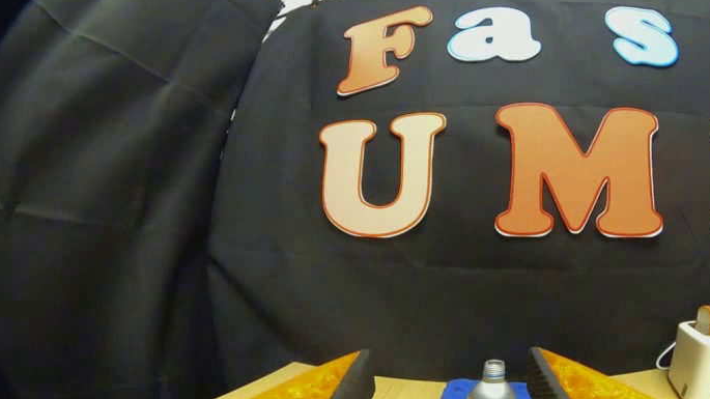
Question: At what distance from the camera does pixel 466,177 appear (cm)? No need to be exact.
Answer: 65 centimeters from the camera.

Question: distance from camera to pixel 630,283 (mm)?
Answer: Approximately 473 millimeters.

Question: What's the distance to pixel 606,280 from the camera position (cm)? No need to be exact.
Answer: I'd say 50 centimeters.

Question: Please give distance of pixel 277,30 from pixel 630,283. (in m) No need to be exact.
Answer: Roughly 1.45 meters.

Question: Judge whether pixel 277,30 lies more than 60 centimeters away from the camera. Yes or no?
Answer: yes

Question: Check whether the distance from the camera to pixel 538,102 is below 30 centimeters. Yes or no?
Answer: no

